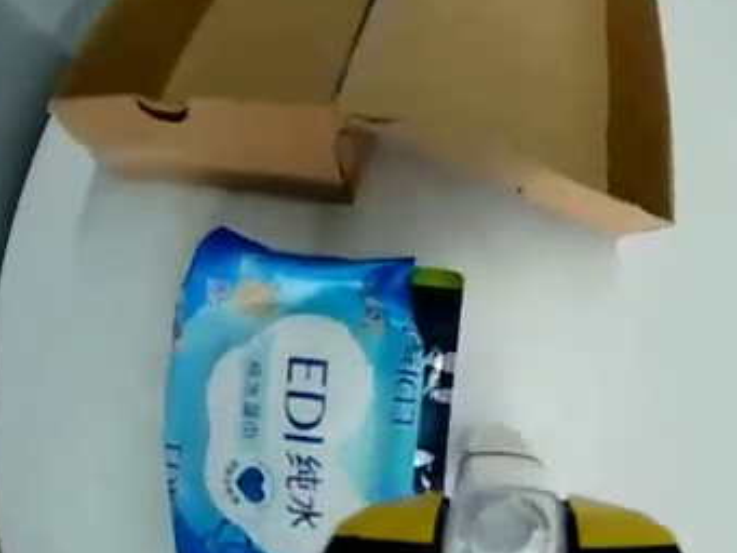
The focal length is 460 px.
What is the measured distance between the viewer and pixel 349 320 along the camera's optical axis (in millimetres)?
194

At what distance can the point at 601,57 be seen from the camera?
0.232m

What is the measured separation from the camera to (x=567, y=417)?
0.209 meters

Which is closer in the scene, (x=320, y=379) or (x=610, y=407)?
(x=320, y=379)

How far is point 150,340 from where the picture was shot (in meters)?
0.232

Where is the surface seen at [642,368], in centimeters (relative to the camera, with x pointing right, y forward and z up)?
(14.6, 21.1, -5.1)

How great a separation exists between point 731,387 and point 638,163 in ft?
0.491

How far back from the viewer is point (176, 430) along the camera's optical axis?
0.191 m

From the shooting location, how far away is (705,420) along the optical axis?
0.200 meters

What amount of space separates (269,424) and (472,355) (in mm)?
104

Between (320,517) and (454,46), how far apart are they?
209mm

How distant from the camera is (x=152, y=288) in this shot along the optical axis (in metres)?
0.238

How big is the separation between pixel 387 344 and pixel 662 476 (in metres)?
0.170

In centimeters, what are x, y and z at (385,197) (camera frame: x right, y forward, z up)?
(0.8, 24.1, 4.2)

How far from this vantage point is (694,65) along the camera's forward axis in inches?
10.03

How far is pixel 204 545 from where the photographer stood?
0.572 feet

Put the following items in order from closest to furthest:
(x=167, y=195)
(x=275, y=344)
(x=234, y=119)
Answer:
(x=234, y=119), (x=275, y=344), (x=167, y=195)

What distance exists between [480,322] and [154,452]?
191 millimetres

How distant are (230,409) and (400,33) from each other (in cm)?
16.9

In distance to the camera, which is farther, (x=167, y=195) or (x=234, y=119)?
(x=167, y=195)

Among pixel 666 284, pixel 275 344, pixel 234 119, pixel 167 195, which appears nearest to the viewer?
pixel 234 119

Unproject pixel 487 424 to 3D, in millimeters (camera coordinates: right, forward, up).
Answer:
(56, 212, -74)

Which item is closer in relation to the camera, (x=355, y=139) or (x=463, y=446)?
(x=355, y=139)
